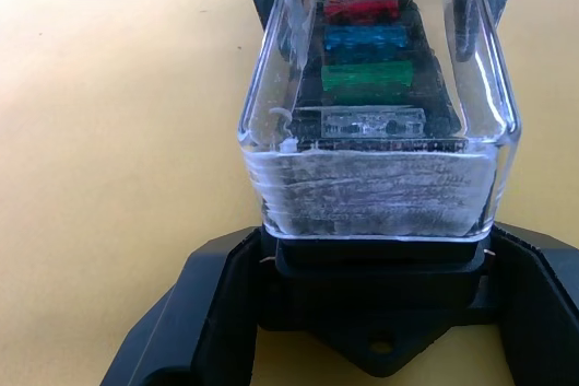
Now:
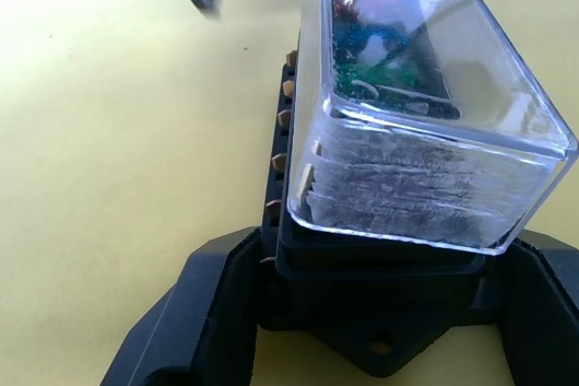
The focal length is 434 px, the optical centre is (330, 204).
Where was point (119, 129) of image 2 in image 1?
[115, 127]
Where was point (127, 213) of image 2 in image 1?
[124, 211]
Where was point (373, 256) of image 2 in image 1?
[374, 252]
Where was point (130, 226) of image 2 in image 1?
[128, 224]
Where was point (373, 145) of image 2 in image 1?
moved
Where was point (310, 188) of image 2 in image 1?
moved
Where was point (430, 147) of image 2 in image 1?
moved
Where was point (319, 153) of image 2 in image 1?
moved
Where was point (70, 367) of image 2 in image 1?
[68, 364]
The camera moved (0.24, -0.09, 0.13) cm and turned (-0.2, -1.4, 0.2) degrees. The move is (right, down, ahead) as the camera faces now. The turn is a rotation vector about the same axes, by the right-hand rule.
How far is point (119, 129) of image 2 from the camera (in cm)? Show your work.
In image 1: (115, 127)
Lens distortion: small
Corrected for the turn = (115, 127) rotated by (0.2, 1.4, -0.2) degrees = (128, 127)
Parallax in x = 128 - 119 = 9 px, too small to triangulate
Depth: about 14.6 cm
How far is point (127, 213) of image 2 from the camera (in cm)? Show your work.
In image 1: (124, 211)
Lens distortion: small
Corrected for the turn = (124, 211) rotated by (0.2, 1.4, -0.2) degrees = (137, 210)
Parallax in x = 137 - 127 = 10 px
Pixels from centre = 137 - 330 = -193 px
Depth = (focal length * move right - pixels from centre * move ahead) / parallax = (434 * 0.24 - (-193) * 0.13) / 10 = (104.16 - (-25.09)) / 10 = 129.25 / 10 = 12.9 cm
